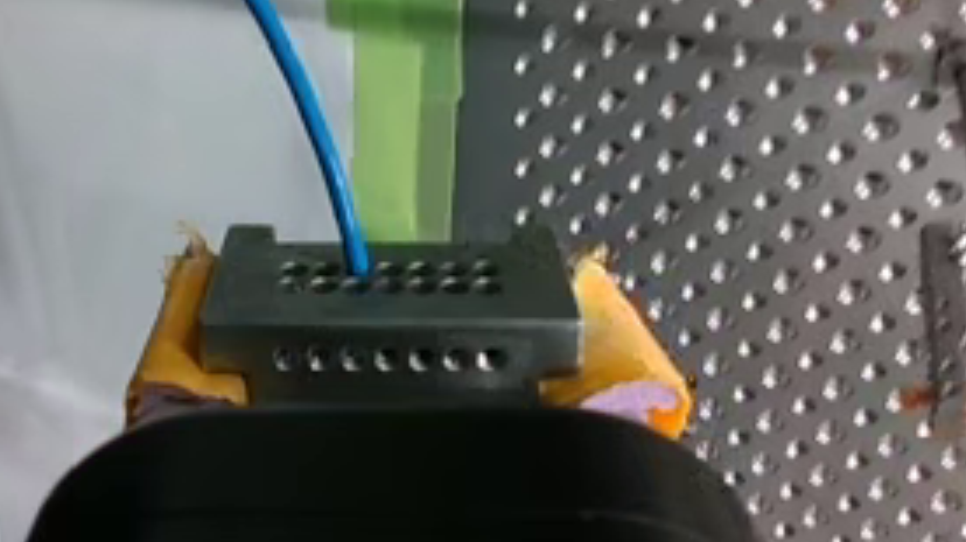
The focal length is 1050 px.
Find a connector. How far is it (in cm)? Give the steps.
Location: (390, 305)
Endpoints: (204, 314), (575, 314)
Size in pixels = 575 - 204 = 371 px
Actual size ~ 4.0 cm
Depth = focal length * actual size / size in pixels = 1050 * 4.0 / 371 = 11.3 cm
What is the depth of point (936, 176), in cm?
32.0
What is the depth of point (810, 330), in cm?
35.8
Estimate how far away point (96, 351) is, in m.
0.53
